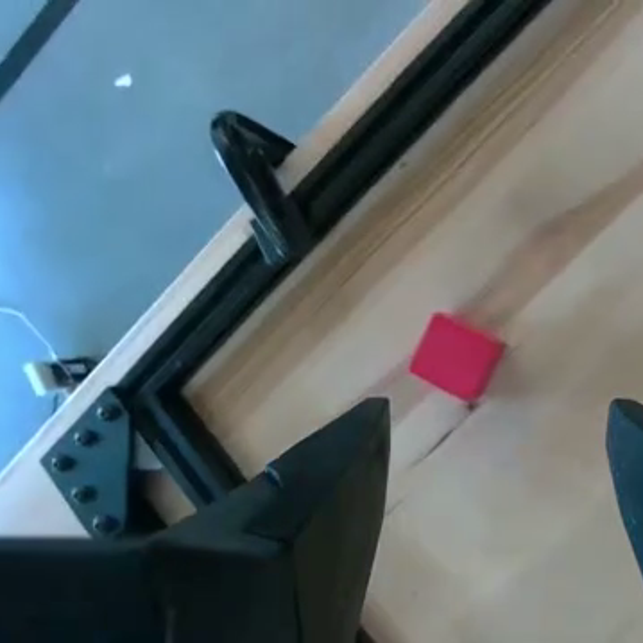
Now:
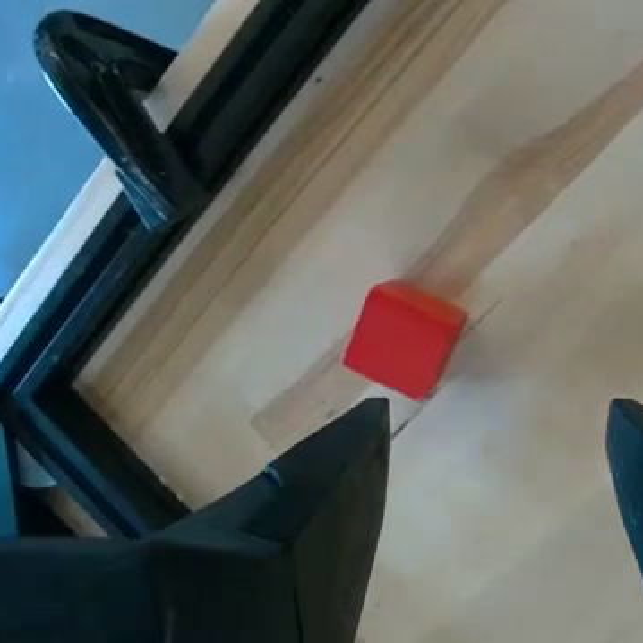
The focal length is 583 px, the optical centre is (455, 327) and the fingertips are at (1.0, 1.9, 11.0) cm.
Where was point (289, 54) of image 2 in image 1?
[383, 146]
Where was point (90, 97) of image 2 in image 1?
[243, 167]
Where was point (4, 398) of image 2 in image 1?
[132, 395]
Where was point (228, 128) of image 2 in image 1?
[335, 194]
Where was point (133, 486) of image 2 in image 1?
[221, 473]
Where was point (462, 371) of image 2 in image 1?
[501, 388]
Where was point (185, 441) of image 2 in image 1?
[265, 440]
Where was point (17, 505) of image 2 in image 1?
[127, 485]
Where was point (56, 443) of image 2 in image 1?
[169, 433]
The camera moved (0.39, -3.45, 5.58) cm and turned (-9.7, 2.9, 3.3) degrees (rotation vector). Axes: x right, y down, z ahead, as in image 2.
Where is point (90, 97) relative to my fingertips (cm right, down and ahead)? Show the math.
Match in image 1: (243, 167)
Lens distortion: small
Without the rotation = (243, 167) rotated by (9.7, -2.9, -3.3) degrees = (181, 65)
Shift in x = 181 - 90 = 91 px
Pixels from centre = 181 - 455 = -274 px
Depth = (focal length * move right - pixels from centre * move ahead) / shift = (583 * 0.39 - (-274) * 5.58) / 91 = (227.37 - (-1528.92)) / 91 = 1756.29 / 91 = 19.3 cm
Right of the camera ≈ -12.3 cm
Down from the camera ≈ -7.7 cm
From the fingertips = (right, down, depth) - fingertips = (-12.3, -7.7, 19.3) - (1.0, 1.9, 11.0) = (-13.3, -9.6, 8.3) cm
Between the fingers? no
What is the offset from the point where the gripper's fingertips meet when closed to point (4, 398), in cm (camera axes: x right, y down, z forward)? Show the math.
Match in image 1: (132, 395)
Lens distortion: small
Without the rotation = (132, 395) rotated by (9.7, -2.9, -3.3) degrees = (97, 316)
Shift in x = 97 - 4 = 93 px
Pixels from centre = 97 - 455 = -358 px
Depth = (focal length * move right - pixels from centre * move ahead) / shift = (583 * 0.39 - (-358) * 5.58) / 93 = (227.37 - (-1997.64)) / 93 = 2225.01 / 93 = 23.9 cm
Right of the camera ≈ -18.8 cm
Down from the camera ≈ 3.0 cm
From the fingertips = (right, down, depth) - fingertips = (-18.8, 3.0, 23.9) - (1.0, 1.9, 11.0) = (-19.8, 1.1, 12.9) cm
Between the fingers? no
